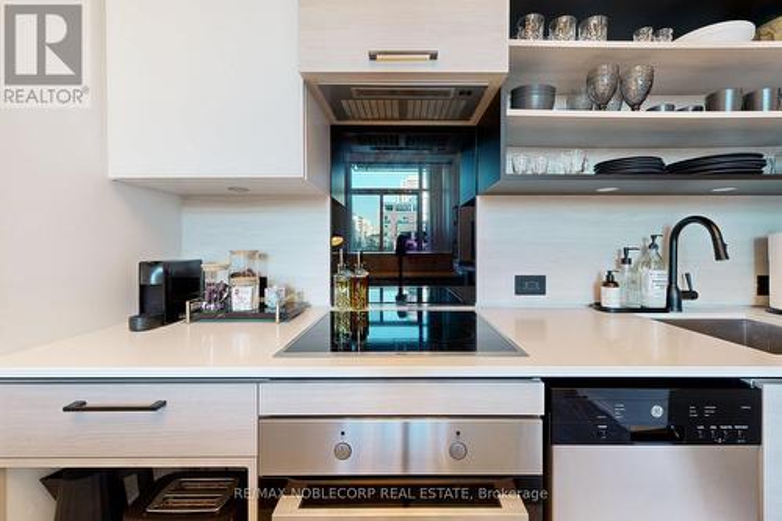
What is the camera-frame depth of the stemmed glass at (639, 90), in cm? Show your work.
Edge pixels: (637, 64), (637, 111)
Real size parallel to the image plane ~ 14.3 cm
Size in the image = 111 - 64 = 47 px
Focal length ~ 410 px
Depth = focal length * real size / size in the image = 410 * 14.3 / 47 = 124.7 cm
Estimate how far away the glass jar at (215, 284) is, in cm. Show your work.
Edge pixels: (216, 262), (215, 311)
Real size parallel to the image plane ~ 16.9 cm
Size in the image = sqrt((216 - 215)**2 + (311 - 262)**2) = 49 px
Depth = focal length * real size / size in the image = 410 * 16.9 / 49 = 141.4 cm
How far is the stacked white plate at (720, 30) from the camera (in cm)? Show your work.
Edge pixels: (676, 38), (754, 38)
Real size parallel to the image plane ~ 24.0 cm
Size in the image = 754 - 676 = 78 px
Depth = focal length * real size / size in the image = 410 * 24.0 / 78 = 126.2 cm
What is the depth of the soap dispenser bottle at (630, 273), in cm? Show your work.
Edge pixels: (628, 246), (629, 308)
Real size parallel to the image plane ~ 23.1 cm
Size in the image = sqrt((629 - 628)**2 + (308 - 246)**2) = 62 px
Depth = focal length * real size / size in the image = 410 * 23.1 / 62 = 152.8 cm
